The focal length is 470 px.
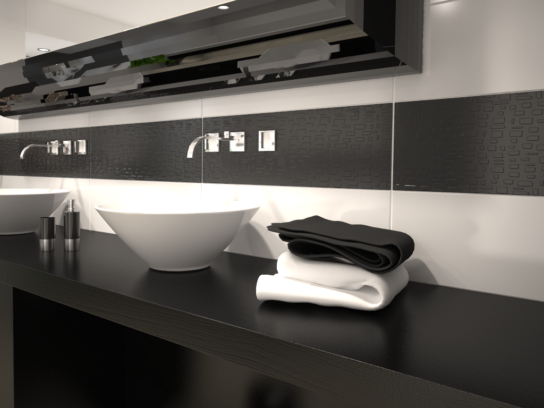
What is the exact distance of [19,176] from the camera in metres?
3.03

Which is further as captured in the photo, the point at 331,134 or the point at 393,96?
the point at 331,134

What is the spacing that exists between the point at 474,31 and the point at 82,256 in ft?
5.10

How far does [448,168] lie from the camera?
1389mm

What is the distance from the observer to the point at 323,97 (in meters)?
1.64

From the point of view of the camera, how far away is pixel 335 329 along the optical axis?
1.02m

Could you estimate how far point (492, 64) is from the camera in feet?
4.29

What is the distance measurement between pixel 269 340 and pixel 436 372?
333mm

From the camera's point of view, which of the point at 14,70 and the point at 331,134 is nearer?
the point at 331,134

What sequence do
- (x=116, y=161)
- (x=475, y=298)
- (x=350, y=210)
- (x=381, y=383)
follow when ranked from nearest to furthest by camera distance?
(x=381, y=383) → (x=475, y=298) → (x=350, y=210) → (x=116, y=161)

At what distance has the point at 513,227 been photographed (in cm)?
129

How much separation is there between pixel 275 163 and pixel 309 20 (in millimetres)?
566

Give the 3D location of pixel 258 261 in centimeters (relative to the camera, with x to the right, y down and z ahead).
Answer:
(-5, 27, 175)

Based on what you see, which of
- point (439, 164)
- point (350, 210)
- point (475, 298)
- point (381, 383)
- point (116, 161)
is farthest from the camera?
point (116, 161)

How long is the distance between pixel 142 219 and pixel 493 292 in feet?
3.36

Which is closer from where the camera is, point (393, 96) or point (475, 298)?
point (475, 298)

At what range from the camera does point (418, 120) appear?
4.72ft

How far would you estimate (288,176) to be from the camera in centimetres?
174

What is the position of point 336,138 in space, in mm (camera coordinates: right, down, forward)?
(221, -170, 1613)

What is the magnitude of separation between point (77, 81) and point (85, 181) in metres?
0.61

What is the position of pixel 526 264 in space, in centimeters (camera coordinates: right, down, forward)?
(69, 20, 127)

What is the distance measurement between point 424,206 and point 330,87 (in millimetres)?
517

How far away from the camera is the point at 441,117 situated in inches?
55.0
